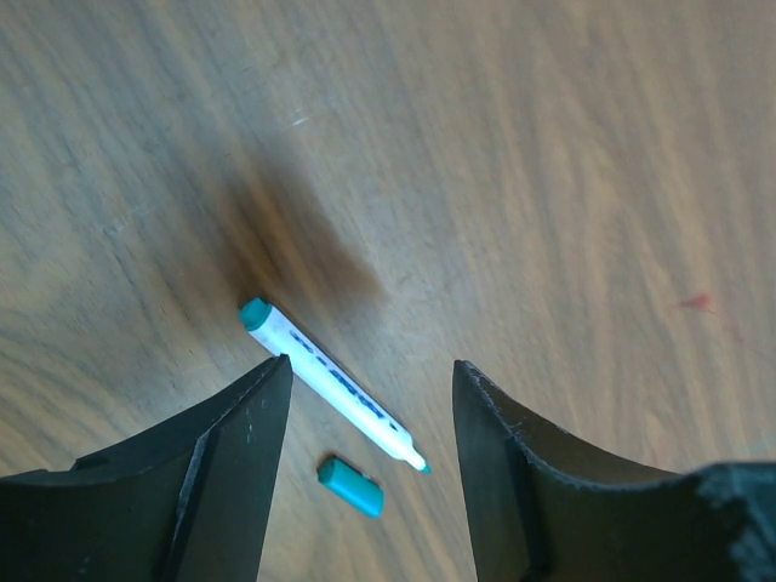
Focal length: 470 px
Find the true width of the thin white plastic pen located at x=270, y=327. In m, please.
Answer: 0.013 m
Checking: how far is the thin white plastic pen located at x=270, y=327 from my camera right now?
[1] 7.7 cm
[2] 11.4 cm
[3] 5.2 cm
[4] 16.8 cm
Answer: 4
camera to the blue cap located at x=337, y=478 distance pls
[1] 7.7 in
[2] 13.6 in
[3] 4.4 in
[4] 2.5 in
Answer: 1
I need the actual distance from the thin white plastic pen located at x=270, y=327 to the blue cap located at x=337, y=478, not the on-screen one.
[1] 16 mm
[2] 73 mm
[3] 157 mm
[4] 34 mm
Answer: 2
